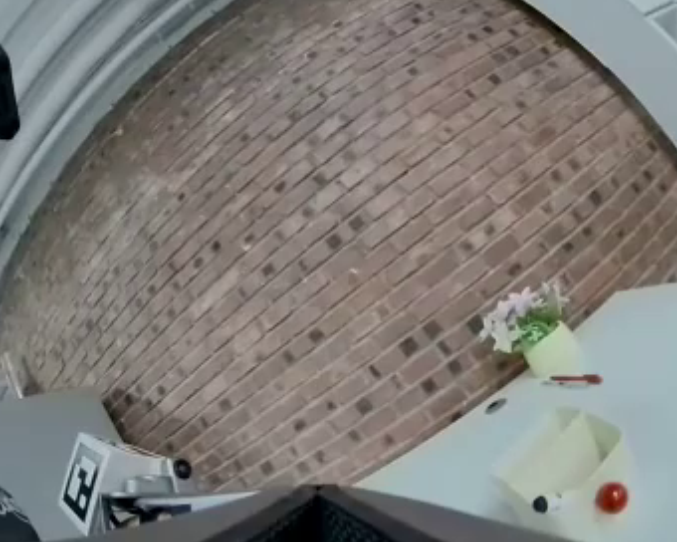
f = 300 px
**Who is nearer to the camera, the holder at (556, 459) or the point at (359, 132)?**
The holder at (556, 459).

**From this vantage point, how far off is the point at (317, 166)?**
Around 85.8 cm.

**Estimate the camera's range to the point at (516, 463).**
Roughly 26.2 cm from the viewpoint.

**Camera-to-point at (60, 463) range?**
50.5 cm or so.

**distance from the point at (407, 78) to the holder at (556, 459)?**
Roughly 99.4 cm.

**what's the real distance the point at (359, 132) to the point at (464, 98)**
About 32.7 cm, straight-line.

